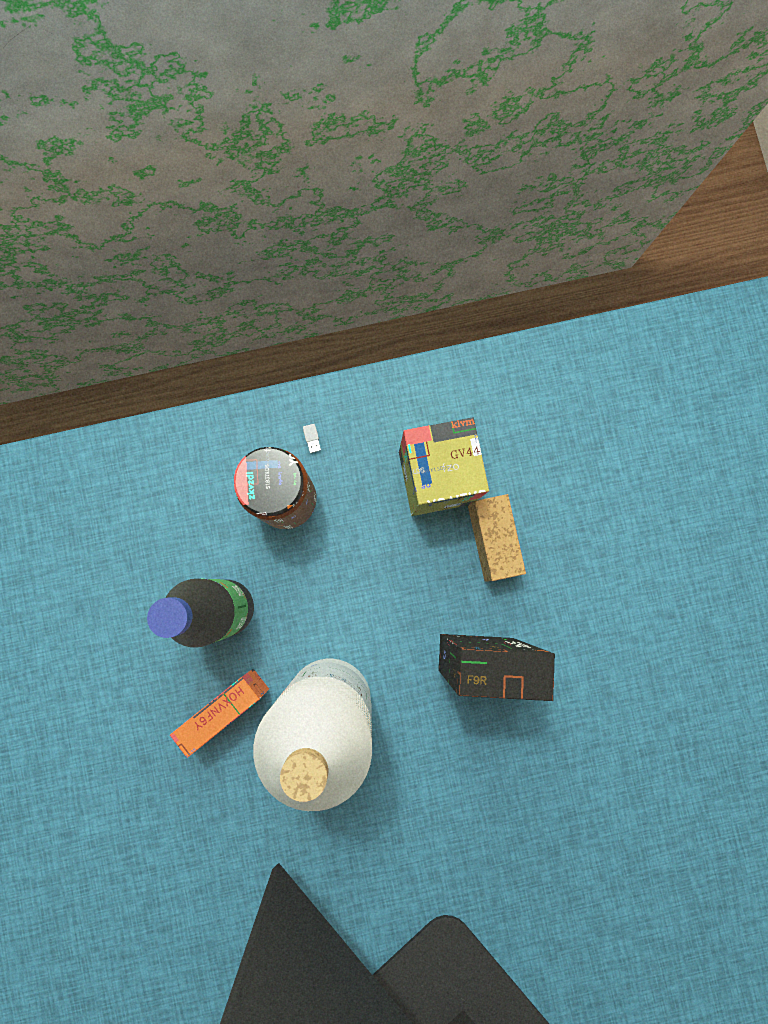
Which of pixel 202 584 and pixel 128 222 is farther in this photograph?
pixel 128 222

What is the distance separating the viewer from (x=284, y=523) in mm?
729

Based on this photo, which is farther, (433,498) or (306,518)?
(306,518)

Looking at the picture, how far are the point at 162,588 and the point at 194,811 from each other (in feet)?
0.76

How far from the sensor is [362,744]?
544 mm

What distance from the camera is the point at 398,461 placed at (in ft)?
2.66

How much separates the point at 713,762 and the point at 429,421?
470 millimetres

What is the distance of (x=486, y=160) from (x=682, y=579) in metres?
0.61

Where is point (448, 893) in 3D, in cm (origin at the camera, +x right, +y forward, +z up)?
(6.6, 77.0, -39.3)

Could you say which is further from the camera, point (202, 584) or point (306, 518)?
point (306, 518)

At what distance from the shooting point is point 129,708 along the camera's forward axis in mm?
781

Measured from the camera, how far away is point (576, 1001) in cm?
76.2

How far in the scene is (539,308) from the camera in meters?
1.54

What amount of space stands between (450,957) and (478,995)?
0.151 ft

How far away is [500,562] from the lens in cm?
75.0

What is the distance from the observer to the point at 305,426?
80.4 cm

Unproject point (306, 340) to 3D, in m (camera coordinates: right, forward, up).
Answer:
(-0.158, 1.529, 0.351)
